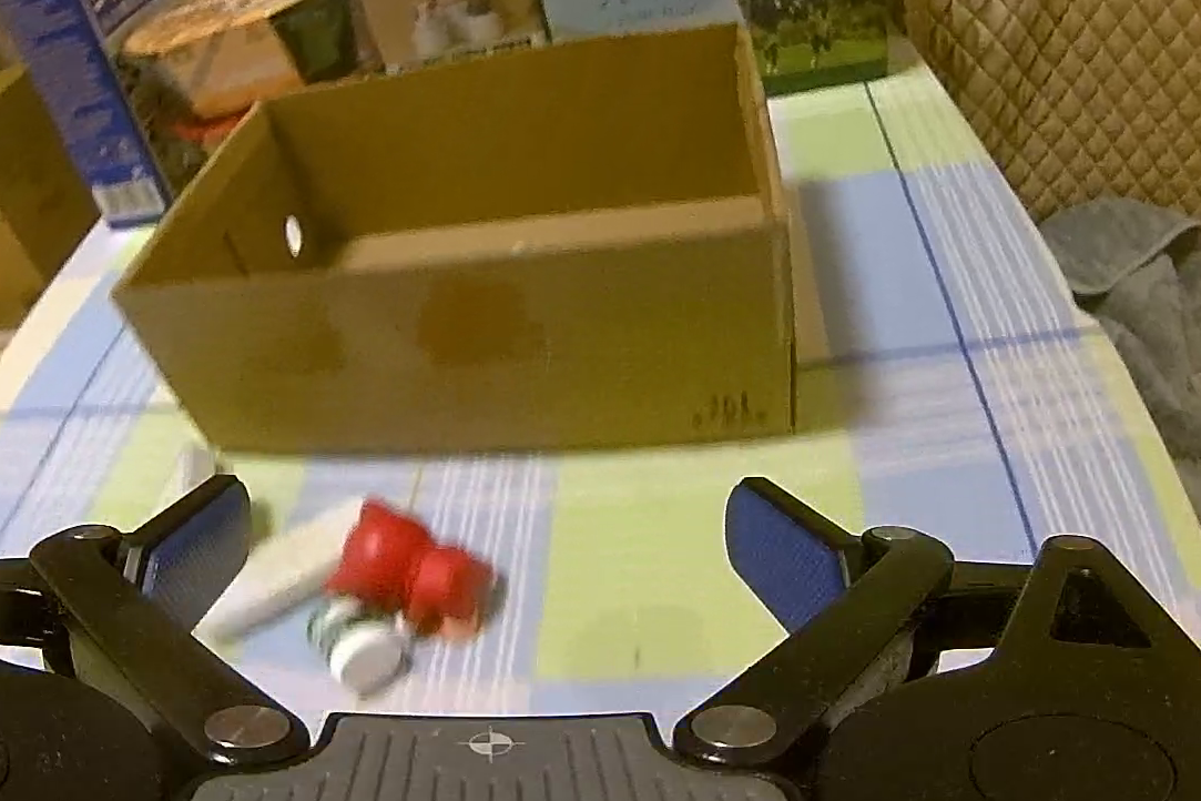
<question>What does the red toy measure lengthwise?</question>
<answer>About 68 millimetres</answer>
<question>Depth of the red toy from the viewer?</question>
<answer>About 344 millimetres</answer>
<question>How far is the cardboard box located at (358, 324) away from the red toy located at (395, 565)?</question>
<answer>About 109 millimetres</answer>
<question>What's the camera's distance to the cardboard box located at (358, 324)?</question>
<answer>About 375 millimetres</answer>
